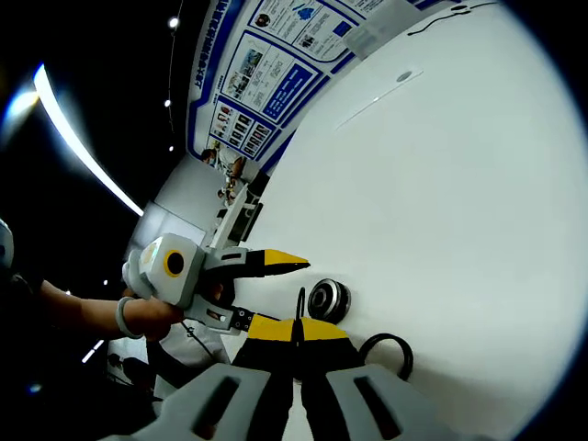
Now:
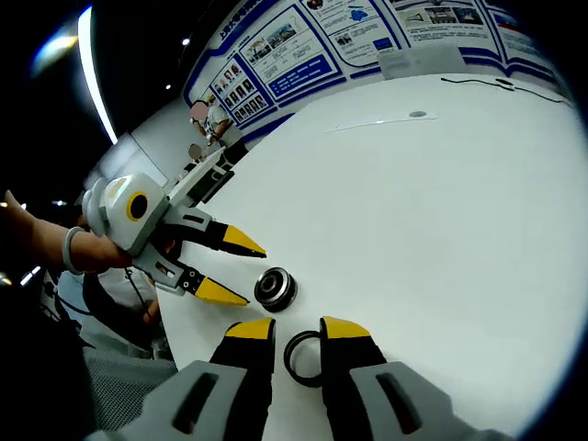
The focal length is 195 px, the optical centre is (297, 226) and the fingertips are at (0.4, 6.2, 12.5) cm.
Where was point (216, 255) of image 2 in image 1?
[265, 283]
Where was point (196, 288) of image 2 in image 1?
[248, 326]
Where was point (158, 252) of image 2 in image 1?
[206, 300]
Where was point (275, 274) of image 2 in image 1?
[323, 287]
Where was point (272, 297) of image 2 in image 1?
[326, 310]
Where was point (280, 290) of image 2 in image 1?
[332, 301]
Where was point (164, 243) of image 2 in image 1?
[212, 289]
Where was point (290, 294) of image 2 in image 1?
[344, 302]
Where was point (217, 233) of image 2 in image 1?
[257, 261]
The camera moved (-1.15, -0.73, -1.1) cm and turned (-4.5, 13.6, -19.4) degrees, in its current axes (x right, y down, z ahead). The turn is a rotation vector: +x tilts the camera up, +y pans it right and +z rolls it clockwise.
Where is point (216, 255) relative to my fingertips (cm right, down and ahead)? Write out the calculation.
Match in image 1: (265, 283)
Lens distortion: too large to triangulate
Depth by eye ≈ 32.0 cm
Right of the camera ≈ -14.3 cm
Down from the camera ≈ 5.1 cm
From the fingertips = (right, down, depth) - fingertips = (-14.3, 5.1, 32.0) - (0.4, 6.2, 12.5) = (-14.7, -1.1, 19.5) cm
If I closed now, would that point be between the fingertips? no
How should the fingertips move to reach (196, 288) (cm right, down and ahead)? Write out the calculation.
Match in image 1: (248, 326)
Lens distortion: too large to triangulate
Depth by eye ≈ 15.7 cm
Right of the camera ≈ -9.4 cm
Down from the camera ≈ 5.8 cm
From the fingertips = (right, down, depth) - fingertips = (-9.4, 5.8, 15.7) - (0.4, 6.2, 12.5) = (-9.8, -0.4, 3.2) cm
If I closed now, would that point be between the fingertips? no
